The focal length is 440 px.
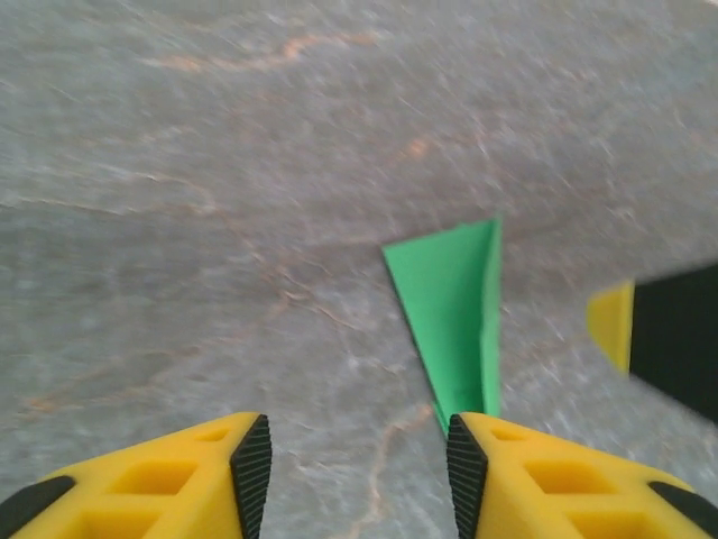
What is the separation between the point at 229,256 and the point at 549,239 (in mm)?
241

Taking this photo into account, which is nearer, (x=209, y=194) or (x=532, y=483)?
(x=532, y=483)

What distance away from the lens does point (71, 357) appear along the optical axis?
20.2 cm

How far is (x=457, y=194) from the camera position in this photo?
0.32m

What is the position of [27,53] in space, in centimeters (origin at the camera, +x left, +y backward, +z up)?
(18.1, -24.3, 12.0)

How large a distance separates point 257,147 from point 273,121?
0.02 m

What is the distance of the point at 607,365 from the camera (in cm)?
31.9

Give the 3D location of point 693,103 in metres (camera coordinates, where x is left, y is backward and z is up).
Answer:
(-0.390, -0.502, 0.191)

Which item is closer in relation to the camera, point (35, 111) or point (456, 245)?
point (35, 111)

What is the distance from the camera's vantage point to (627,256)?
1.208 ft

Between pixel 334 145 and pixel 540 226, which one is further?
pixel 540 226

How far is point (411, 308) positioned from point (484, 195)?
11.7 cm

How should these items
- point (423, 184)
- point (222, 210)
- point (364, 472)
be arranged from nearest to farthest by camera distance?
point (364, 472) < point (222, 210) < point (423, 184)

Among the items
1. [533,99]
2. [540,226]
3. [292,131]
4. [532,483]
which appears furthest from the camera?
[533,99]

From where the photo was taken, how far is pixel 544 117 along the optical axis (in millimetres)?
391

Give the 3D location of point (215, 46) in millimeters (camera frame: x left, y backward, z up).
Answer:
(91, -289, 148)

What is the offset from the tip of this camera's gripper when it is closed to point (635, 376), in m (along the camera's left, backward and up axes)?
(-0.103, -0.068, -0.004)

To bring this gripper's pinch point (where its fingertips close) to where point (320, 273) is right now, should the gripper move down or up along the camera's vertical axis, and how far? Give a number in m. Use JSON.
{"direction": "up", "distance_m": 0.033}

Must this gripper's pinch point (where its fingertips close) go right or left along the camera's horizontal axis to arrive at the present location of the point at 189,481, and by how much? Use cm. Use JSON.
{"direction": "left", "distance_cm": 2.5}

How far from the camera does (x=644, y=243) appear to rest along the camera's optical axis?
0.38 m

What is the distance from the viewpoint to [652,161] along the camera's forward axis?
43.1 cm

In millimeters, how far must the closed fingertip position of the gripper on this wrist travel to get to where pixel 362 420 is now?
155

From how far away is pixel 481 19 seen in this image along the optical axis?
1.336 feet

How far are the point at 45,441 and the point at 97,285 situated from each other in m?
0.07

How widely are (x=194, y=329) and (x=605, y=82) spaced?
0.46 meters

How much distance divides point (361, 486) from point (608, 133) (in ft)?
1.28

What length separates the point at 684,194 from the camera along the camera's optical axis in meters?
0.43
